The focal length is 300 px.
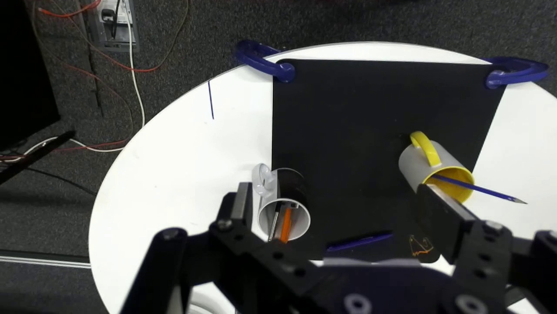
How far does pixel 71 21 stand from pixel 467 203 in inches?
56.47

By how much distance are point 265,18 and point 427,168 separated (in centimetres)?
89.2

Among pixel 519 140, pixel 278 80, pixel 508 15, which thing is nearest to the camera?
pixel 278 80

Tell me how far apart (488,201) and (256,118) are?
475 mm

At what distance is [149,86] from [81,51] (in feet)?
0.936

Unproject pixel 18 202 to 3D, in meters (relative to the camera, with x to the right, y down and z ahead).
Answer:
(-1.357, 0.243, 1.582)

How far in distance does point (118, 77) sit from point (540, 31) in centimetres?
164.0

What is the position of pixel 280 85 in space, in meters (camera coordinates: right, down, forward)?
(0.010, -0.116, 0.486)

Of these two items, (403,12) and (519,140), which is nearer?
(519,140)

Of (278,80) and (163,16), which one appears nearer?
(278,80)

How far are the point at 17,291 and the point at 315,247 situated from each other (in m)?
2.161

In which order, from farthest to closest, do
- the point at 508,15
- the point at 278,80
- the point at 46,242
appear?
1. the point at 46,242
2. the point at 508,15
3. the point at 278,80

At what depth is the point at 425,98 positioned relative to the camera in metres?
0.487

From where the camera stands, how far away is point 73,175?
4.860 ft

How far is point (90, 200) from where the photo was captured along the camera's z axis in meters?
1.549

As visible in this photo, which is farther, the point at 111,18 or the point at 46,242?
the point at 46,242

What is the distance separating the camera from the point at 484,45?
1.125m

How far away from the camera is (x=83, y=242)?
169.4 centimetres

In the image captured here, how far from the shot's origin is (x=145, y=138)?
21.48 inches

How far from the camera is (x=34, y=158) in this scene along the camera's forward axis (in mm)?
1151

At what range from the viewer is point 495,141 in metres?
0.517

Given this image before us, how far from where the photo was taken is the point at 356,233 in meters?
0.625

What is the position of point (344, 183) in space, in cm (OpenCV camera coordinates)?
(13.5, 5.2, 56.9)
